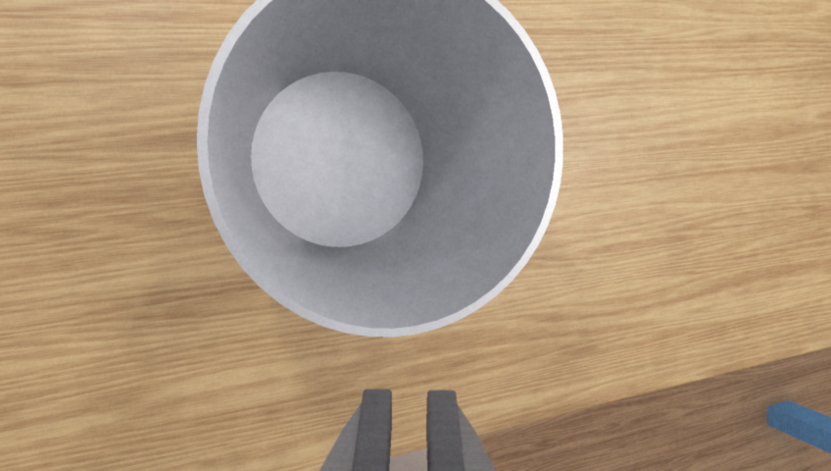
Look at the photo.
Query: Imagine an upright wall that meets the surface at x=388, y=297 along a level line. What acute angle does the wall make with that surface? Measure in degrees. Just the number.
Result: 9
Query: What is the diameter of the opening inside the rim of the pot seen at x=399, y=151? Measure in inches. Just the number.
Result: 6.4
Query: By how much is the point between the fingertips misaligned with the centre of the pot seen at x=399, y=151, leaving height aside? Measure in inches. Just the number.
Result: 2.9
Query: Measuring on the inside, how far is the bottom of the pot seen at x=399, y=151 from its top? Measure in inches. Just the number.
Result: 5.3
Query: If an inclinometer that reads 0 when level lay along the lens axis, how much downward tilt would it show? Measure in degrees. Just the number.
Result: 71
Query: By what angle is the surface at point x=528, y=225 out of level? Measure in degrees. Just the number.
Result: 86
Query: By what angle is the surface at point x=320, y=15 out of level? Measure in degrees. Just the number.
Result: 81
